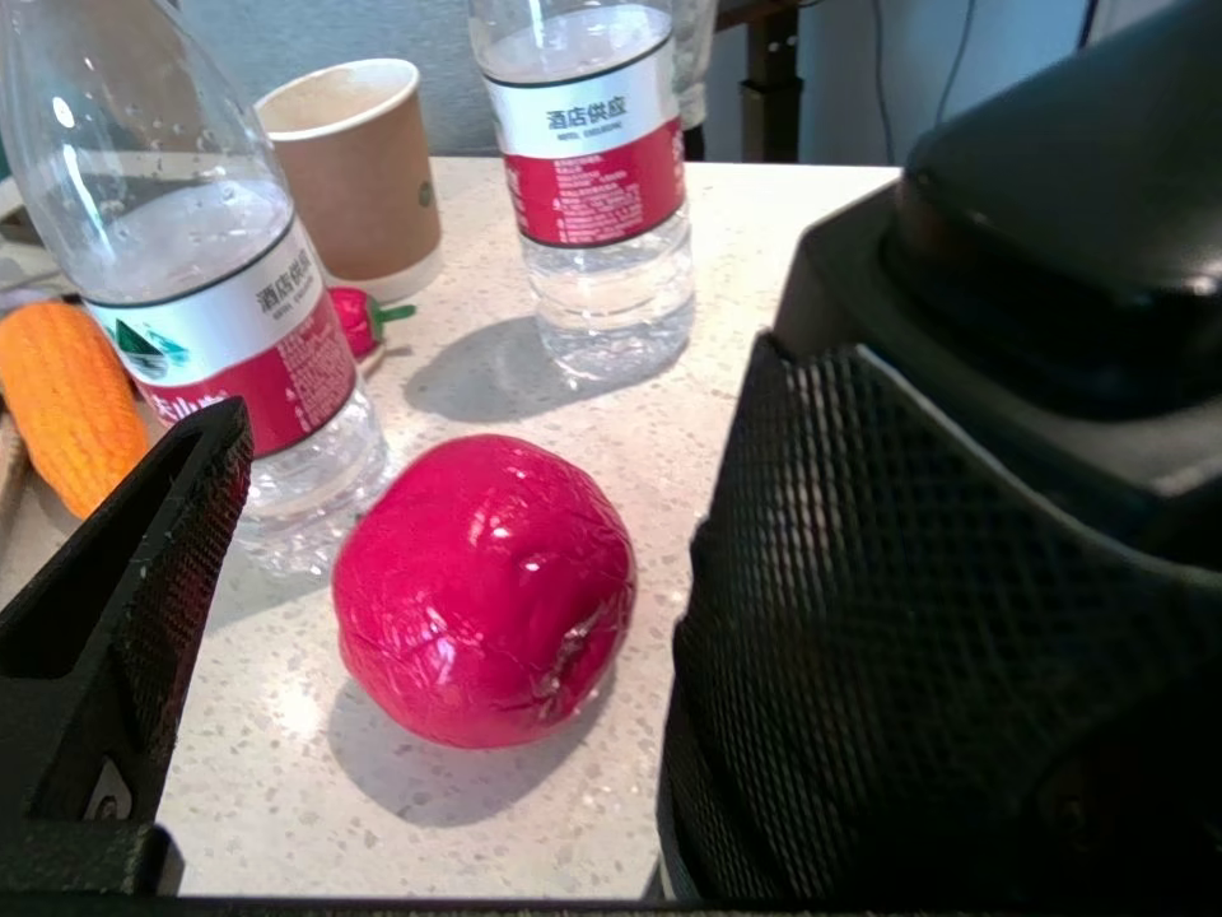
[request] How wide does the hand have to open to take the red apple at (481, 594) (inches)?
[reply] approx. 2.8 inches
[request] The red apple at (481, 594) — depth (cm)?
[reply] approx. 18.9 centimeters
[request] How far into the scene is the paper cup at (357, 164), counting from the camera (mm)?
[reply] approx. 359 millimeters
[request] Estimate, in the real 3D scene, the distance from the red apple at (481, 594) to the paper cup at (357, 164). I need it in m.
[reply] approx. 0.241 meters
